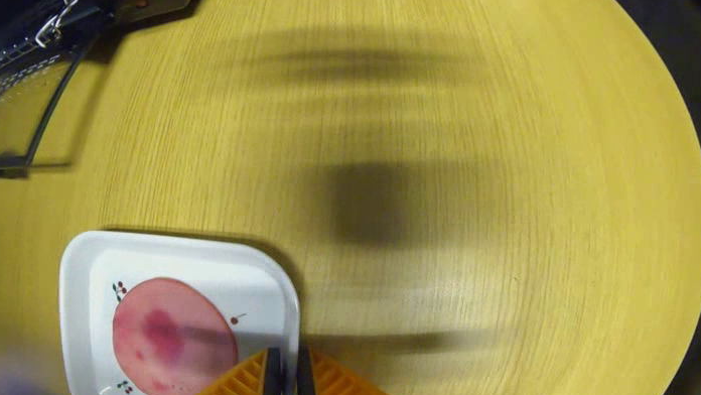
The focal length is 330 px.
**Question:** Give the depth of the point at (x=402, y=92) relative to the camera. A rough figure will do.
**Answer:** 7 in

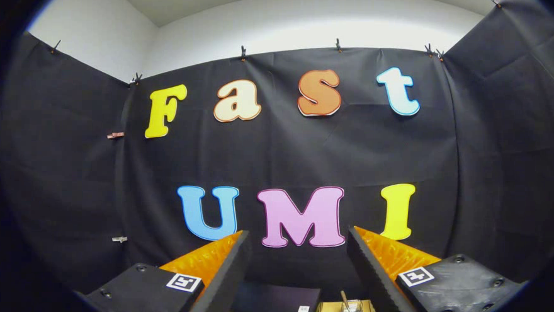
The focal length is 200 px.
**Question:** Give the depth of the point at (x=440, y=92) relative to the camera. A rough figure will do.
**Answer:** 29 in

